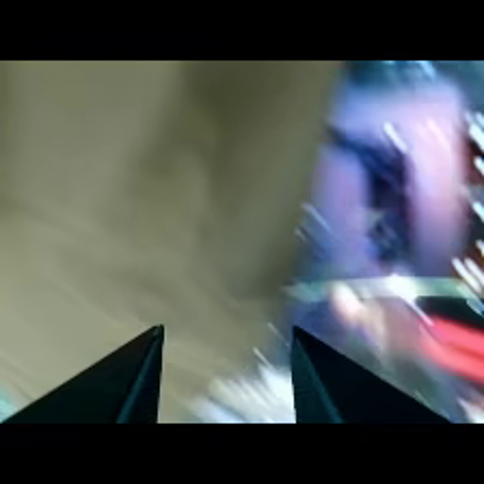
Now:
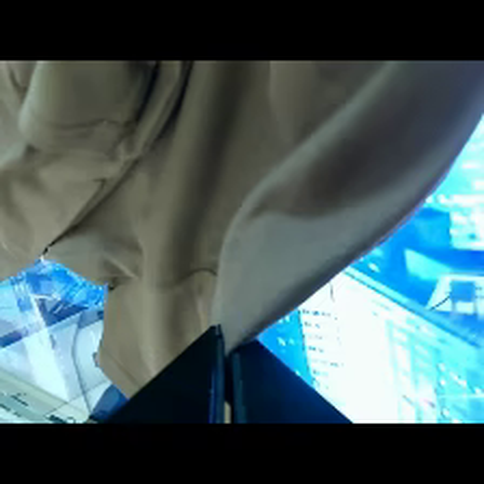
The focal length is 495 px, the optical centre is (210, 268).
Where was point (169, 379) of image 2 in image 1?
on the gripper
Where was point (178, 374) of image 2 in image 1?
on the gripper
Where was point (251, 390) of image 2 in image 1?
on the gripper
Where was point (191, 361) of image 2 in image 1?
on the gripper
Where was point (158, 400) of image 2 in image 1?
on the gripper
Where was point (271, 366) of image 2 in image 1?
on the gripper
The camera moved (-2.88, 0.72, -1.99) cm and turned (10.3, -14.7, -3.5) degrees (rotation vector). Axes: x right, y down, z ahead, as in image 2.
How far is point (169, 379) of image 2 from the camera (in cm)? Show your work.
In image 1: it moves with the camera, so can't triangulate
Depth by eye ≈ 12.3 cm
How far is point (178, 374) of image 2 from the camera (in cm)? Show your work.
In image 1: it moves with the camera, so can't triangulate
Depth by eye ≈ 12.4 cm
